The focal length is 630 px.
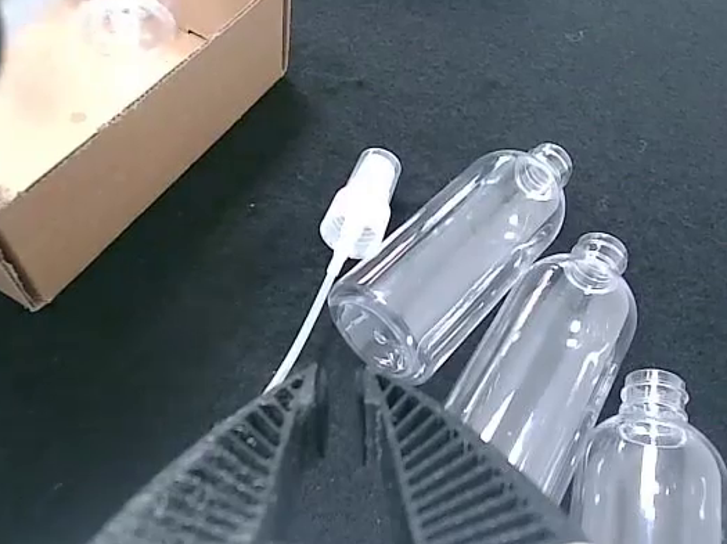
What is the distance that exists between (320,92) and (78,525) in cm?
17.7

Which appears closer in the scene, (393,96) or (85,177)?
(85,177)

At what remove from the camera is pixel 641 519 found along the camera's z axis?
15.6 cm

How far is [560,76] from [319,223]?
131mm

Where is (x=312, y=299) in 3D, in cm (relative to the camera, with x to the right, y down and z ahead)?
(-1.7, 0.9, 21.3)

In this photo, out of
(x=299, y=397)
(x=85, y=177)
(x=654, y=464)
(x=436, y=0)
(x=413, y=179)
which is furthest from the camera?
(x=436, y=0)

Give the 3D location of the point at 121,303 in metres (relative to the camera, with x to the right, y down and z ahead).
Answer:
(-0.079, 0.010, 0.208)

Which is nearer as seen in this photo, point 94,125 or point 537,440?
point 537,440

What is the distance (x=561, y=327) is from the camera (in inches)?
7.14

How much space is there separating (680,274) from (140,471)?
195 mm

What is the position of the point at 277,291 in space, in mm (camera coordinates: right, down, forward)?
(-29, 7, 214)

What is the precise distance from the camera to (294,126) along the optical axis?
0.249 m

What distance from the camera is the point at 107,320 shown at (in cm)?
20.5

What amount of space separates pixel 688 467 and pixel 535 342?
0.050 m

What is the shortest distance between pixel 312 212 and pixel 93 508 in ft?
0.384

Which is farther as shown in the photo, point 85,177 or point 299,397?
point 85,177

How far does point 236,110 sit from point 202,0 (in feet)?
0.158

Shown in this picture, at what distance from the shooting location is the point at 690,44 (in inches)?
11.49

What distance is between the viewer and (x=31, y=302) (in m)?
0.200

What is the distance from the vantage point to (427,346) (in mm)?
179

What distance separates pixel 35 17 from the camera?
269 mm

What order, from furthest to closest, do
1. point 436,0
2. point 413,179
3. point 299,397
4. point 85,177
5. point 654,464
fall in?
point 436,0
point 413,179
point 85,177
point 654,464
point 299,397

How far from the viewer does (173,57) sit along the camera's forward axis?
0.262 meters
